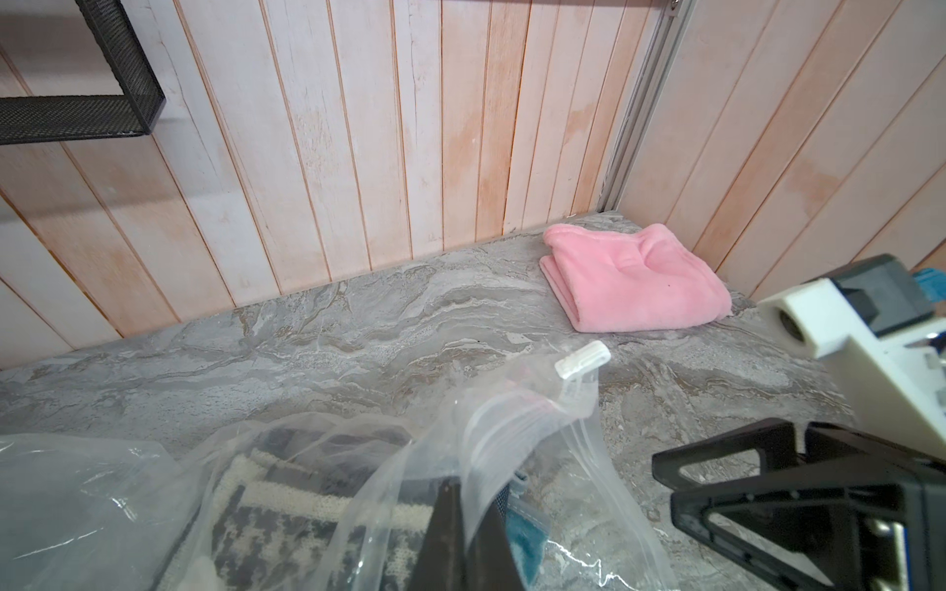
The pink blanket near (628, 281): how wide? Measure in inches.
9.8 in or so.
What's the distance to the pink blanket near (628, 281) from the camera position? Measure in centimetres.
It's roughly 48.9 cm from the lens.
